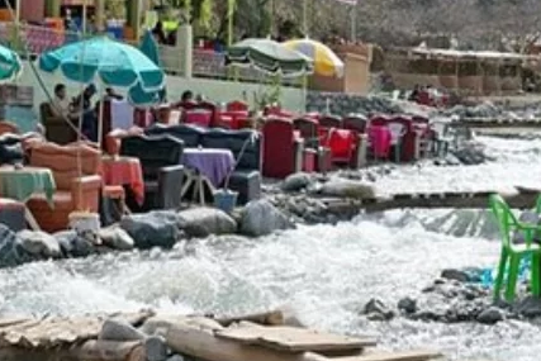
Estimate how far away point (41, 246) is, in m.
11.828
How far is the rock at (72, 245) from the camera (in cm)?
1221.1
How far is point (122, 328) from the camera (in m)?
5.781
